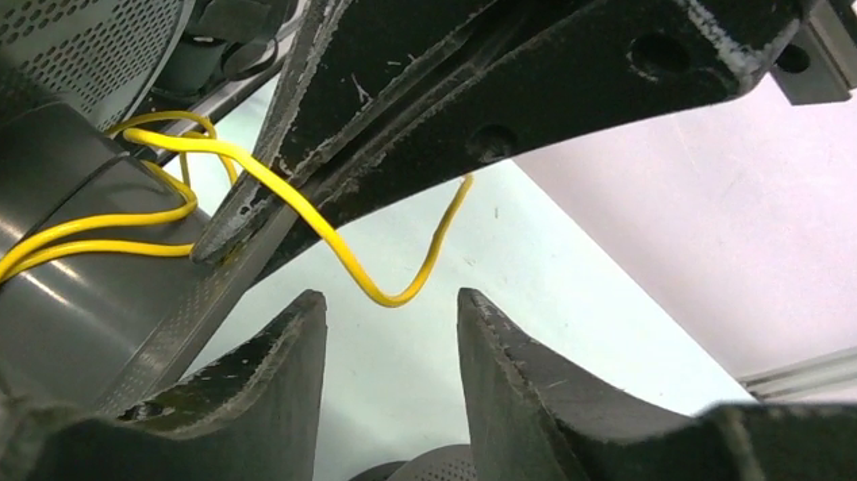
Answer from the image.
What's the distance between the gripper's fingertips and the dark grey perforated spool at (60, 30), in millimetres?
102 mm

